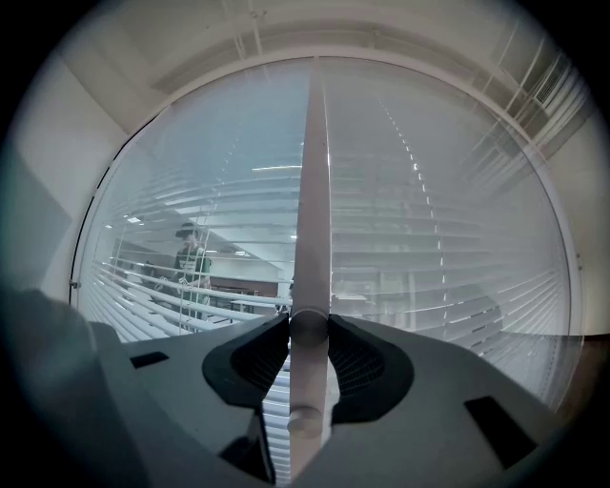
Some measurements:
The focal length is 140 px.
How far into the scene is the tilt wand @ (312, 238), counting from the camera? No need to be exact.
12 cm
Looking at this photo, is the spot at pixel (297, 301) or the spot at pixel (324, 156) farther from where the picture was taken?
the spot at pixel (324, 156)
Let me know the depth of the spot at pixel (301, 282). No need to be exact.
11 cm
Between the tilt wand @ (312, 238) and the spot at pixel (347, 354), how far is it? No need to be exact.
9 cm
